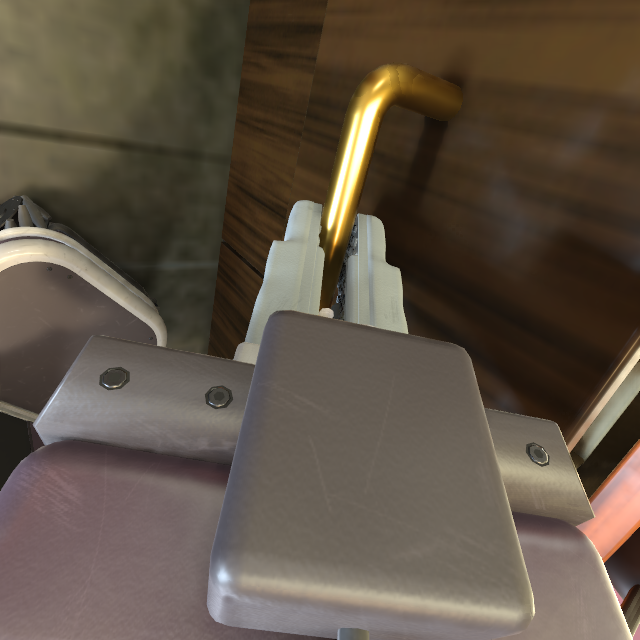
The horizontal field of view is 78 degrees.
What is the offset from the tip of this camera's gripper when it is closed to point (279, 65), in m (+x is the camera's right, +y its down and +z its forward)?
(-0.080, -0.443, 0.577)

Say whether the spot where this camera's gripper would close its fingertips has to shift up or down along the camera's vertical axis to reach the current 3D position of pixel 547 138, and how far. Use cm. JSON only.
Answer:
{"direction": "up", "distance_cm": 2.3}

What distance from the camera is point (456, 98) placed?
13.5cm

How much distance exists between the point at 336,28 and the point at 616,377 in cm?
18.3

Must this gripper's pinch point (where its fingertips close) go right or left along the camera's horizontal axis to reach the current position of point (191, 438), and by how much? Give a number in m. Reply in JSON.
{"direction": "left", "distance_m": 0.025}

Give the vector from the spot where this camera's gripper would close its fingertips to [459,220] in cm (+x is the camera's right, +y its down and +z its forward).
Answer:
(4.7, -0.4, -1.1)

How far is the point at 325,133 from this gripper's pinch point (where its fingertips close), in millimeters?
73

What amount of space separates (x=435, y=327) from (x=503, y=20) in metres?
0.10

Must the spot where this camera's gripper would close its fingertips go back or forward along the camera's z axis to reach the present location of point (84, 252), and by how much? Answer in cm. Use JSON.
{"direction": "forward", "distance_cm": 63.4}

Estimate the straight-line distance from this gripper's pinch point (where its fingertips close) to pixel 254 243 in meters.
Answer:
0.76

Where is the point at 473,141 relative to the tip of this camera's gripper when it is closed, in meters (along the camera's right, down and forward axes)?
(0.049, -0.030, -0.019)

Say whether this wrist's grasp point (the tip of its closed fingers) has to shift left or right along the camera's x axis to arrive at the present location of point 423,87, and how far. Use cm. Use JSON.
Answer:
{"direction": "right", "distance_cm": 2.8}

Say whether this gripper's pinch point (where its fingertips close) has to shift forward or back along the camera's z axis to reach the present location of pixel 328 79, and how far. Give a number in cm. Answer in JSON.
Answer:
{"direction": "forward", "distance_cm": 3.5}

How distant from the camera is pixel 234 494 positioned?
38 millimetres

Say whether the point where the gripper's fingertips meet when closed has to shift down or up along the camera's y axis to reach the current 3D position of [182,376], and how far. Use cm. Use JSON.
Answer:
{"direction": "down", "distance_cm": 4.2}

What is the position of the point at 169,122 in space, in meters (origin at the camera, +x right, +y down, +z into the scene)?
(-0.349, -0.458, 0.910)

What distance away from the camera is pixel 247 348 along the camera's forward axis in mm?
88

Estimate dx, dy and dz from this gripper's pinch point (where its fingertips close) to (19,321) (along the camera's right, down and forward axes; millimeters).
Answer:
(-550, 35, 557)

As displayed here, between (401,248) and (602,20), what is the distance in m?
0.09

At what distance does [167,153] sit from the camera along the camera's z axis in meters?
0.94
